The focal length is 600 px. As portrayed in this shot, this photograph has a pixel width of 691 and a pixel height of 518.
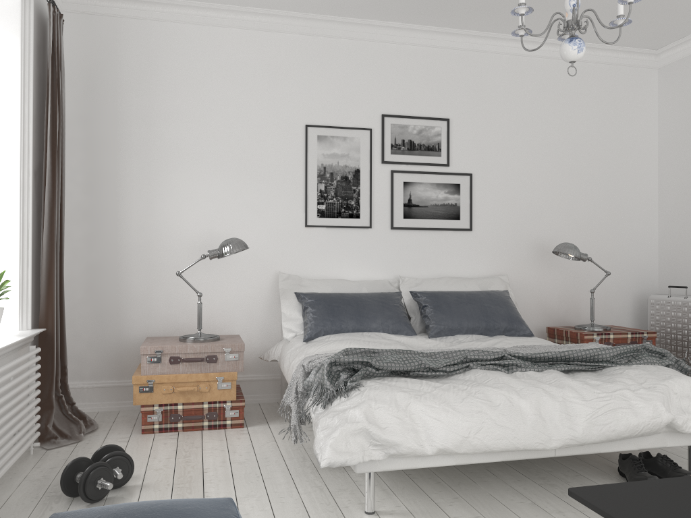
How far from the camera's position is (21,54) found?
3.50 metres

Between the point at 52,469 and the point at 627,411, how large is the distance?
9.37 feet

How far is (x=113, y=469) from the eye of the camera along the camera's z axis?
111 inches

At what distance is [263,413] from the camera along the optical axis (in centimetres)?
431

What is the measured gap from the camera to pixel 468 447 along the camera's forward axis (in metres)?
2.50

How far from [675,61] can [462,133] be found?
2.08m

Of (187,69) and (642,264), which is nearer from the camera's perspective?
(187,69)

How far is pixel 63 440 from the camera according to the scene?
3555mm

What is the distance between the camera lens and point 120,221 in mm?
4398

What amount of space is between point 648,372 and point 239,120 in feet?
10.8

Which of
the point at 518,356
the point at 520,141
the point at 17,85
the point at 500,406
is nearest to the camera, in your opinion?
the point at 500,406

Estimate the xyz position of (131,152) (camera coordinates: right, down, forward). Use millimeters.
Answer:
(-1578, -790, 4423)

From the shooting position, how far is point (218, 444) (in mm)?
3541

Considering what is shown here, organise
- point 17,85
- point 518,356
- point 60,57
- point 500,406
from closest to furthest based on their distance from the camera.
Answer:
1. point 500,406
2. point 518,356
3. point 17,85
4. point 60,57

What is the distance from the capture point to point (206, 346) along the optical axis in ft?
12.6

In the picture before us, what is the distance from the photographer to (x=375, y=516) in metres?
2.54

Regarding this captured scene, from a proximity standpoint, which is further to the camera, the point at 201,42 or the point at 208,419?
the point at 201,42

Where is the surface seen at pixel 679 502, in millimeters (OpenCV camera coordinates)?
(1066, 775, 1907)

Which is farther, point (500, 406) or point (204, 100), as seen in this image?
point (204, 100)

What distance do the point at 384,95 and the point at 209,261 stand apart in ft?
6.39

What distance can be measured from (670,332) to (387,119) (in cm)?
294

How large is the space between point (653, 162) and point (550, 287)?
1569 mm

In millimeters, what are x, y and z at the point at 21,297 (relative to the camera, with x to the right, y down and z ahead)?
(-1893, 227, 3501)
